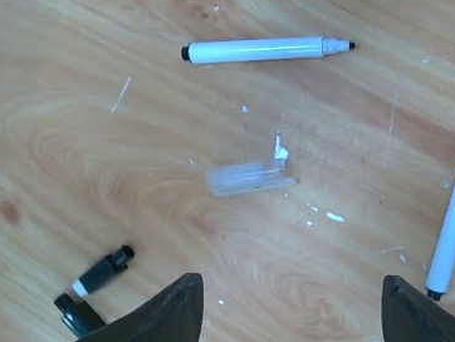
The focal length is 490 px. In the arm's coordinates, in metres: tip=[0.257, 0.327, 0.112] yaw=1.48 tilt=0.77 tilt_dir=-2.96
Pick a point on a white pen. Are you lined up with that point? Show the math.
White pen: pixel (241, 50)
Where the gripper would land if it went straight down: (331, 235)
Offset right in the image ~ -0.043 m
Offset up in the image ~ 0.089 m
Image right, in the arm's axes = (cos(yaw), sin(yaw)) = (cos(1.48), sin(1.48)) = (0.091, 0.996)
Image up, in the arm's axes = (-sin(yaw), cos(yaw)) = (-0.996, 0.091)
Move = offset right * image right + offset up * image up = -0.043 * (0.091, 0.996) + 0.089 * (-0.996, 0.091) = (-0.093, -0.035) m
New position = tip + move = (0.257, 0.327) + (-0.093, -0.035) = (0.164, 0.292) m
Length of the move = sqrt((-0.093)**2 + (-0.035)**2) = 0.099 m
Lined up (within 0.02 m)? 0.099 >= 0.02, so no
